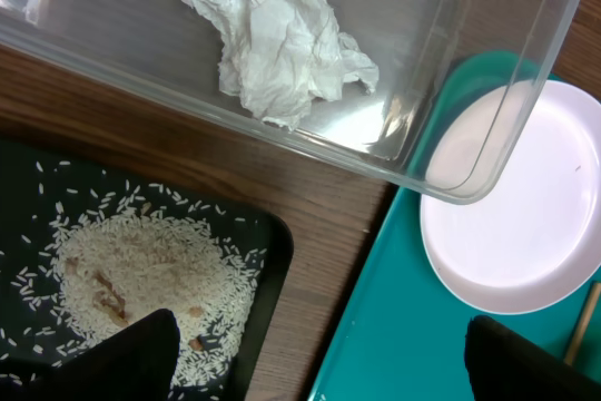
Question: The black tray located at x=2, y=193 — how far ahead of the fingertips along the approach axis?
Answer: ~134 millimetres.

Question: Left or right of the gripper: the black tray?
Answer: Left.

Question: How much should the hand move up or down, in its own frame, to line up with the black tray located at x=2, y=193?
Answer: 23 millimetres down.

